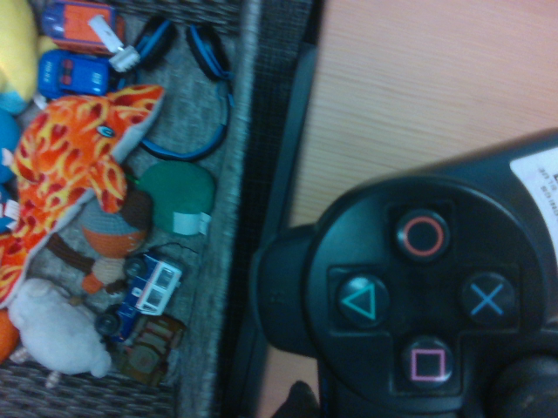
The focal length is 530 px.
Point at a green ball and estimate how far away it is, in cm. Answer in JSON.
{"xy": [180, 187], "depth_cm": 63.4}
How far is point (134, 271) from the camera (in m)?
0.634
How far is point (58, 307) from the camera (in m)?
0.627
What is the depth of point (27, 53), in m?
0.622
